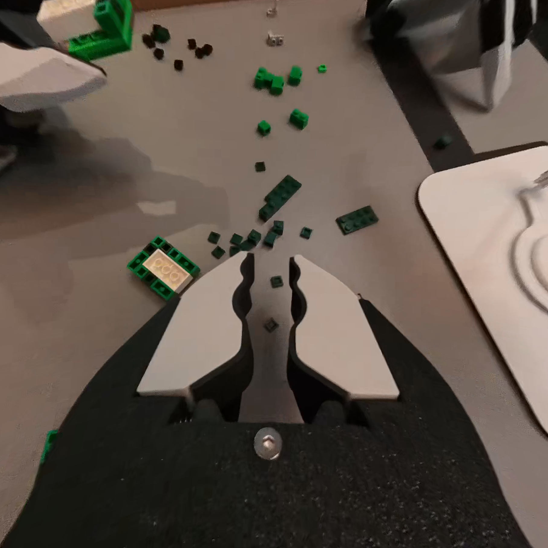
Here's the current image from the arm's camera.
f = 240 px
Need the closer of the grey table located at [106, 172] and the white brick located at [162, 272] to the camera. the white brick
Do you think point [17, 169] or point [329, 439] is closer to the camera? point [329, 439]
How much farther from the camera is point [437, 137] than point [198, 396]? approximately 7.0 in
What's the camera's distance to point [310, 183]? approximately 8.6 in
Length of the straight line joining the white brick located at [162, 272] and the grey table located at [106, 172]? approximately 4.7 in
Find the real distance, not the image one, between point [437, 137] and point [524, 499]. approximately 11.3 in
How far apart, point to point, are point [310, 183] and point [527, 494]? approximately 10.3 in
